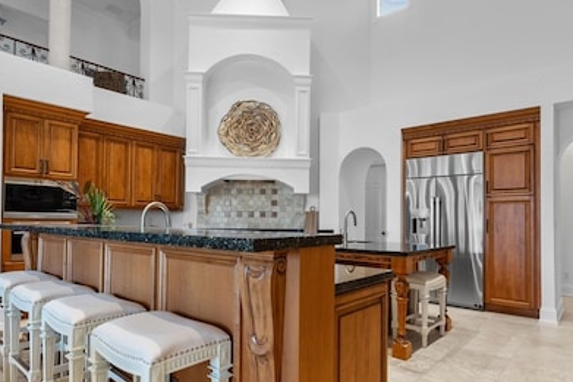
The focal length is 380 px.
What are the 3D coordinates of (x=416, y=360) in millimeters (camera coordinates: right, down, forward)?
(1036, 1350, 2877)

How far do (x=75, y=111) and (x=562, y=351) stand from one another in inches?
218

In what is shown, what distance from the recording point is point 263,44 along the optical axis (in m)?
5.63

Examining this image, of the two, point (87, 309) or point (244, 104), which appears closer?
point (87, 309)

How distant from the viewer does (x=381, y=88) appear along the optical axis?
6377mm

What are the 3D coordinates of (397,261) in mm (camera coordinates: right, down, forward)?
(875, 556, 2888)

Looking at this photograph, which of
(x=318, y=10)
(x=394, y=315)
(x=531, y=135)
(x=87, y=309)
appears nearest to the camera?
(x=87, y=309)

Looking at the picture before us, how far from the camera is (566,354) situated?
2.95 m

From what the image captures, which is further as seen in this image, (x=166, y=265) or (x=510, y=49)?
(x=510, y=49)

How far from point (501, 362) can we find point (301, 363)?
240 cm

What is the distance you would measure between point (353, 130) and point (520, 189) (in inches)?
96.2

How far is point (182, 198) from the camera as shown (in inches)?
246

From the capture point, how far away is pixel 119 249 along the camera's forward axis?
2149 millimetres

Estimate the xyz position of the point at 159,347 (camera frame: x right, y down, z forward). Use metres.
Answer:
(-0.42, 0.52, 1.23)

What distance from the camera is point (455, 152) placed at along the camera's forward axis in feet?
15.8

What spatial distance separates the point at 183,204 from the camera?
20.5 feet

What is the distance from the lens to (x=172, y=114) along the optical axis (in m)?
6.14

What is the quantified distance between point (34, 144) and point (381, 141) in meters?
4.37

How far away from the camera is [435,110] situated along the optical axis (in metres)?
5.00

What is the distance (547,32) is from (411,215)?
282cm

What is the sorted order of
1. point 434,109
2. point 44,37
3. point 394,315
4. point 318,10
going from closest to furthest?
point 394,315 < point 434,109 < point 318,10 < point 44,37

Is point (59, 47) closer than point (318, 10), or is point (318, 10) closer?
point (59, 47)

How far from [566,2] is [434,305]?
4.06 meters
